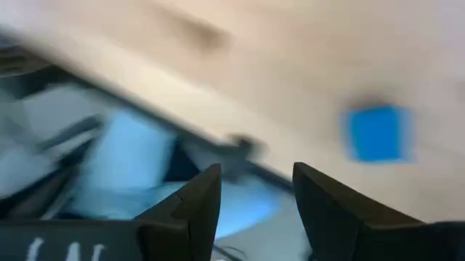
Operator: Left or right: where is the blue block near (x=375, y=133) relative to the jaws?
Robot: Right.
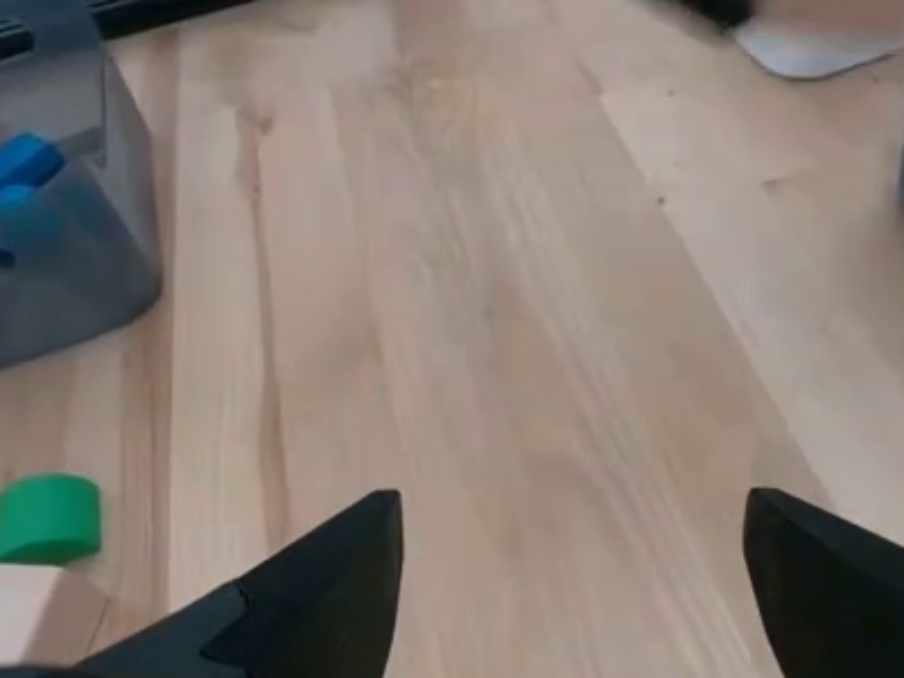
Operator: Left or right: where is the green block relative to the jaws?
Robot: Left.
